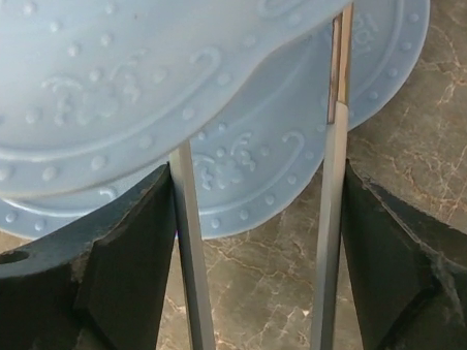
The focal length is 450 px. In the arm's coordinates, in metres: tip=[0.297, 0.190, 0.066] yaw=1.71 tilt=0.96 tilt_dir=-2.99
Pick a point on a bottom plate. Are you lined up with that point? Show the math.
Bottom plate: at (257, 147)
Spot straight below the gripper: (260, 169)
Gap right in the image ≈ -0.002 m
Gap up in the image ≈ 0.009 m
Image right, in the arm's axes = (cos(yaw), sin(yaw)) = (cos(1.71), sin(1.71)) = (-0.139, 0.990)
Image up, in the arm's axes = (-sin(yaw), cos(yaw)) = (-0.990, -0.139)
Move = gap right × image right + gap up × image up = -0.002 × (-0.139, 0.990) + 0.009 × (-0.990, -0.139) = (-0.009, -0.003) m
New position = tip + move = (0.297, 0.190) + (-0.009, -0.003) = (0.288, 0.187) m
Length of the move = √((-0.009)² + (-0.003)²) = 0.009 m
Lined up (within 0.02 m)? 0.009 < 0.02, so yes
